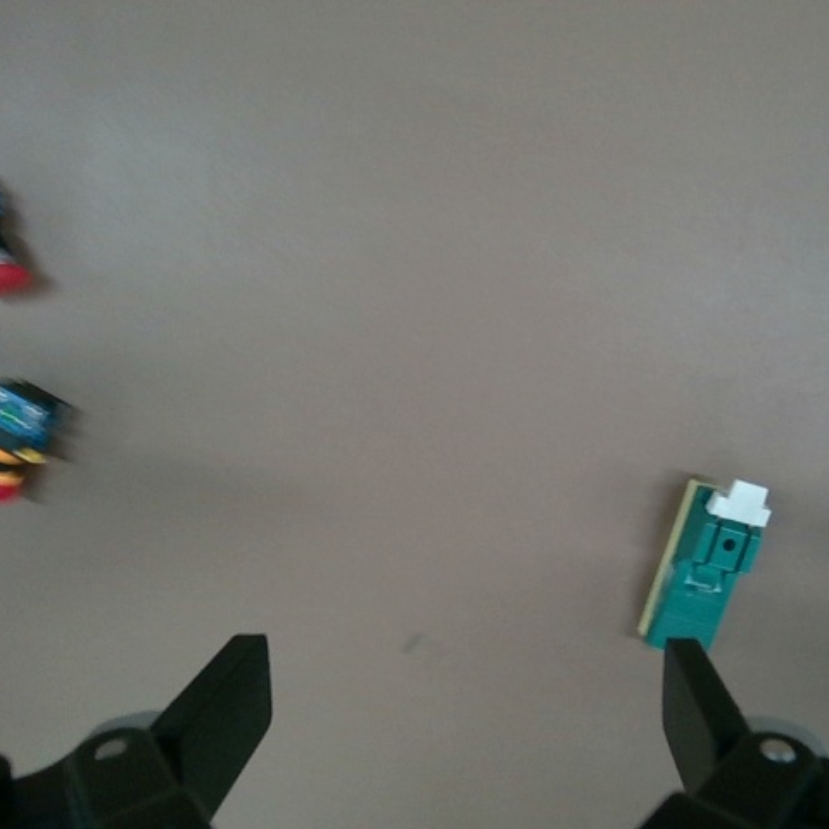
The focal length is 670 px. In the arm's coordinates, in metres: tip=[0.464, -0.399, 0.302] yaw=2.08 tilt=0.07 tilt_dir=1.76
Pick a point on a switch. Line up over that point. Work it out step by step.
Switch: pixel (710, 569)
Where the gripper would land: (463, 462)
Offset right in the image ≈ 0.168 m
Offset up in the image ≈ -0.076 m
Image right, in the arm's axes = (cos(yaw), sin(yaw)) = (cos(2.08), sin(2.08)) = (-0.487, 0.873)
Image up, in the arm's axes = (-sin(yaw), cos(yaw)) = (-0.873, -0.487)
Move = offset right · image right + offset up · image up = 0.168 · (-0.487, 0.873) + (-0.076) · (-0.873, -0.487) = (-0.015, 0.184) m
Target = tip + move = (0.464, -0.399) + (-0.015, 0.184) = (0.449, -0.215) m
Length of the move = √((-0.015)² + 0.184²) = 0.185 m
Lined up before moving (within 0.02 m)? 0.185 ≥ 0.02, so no
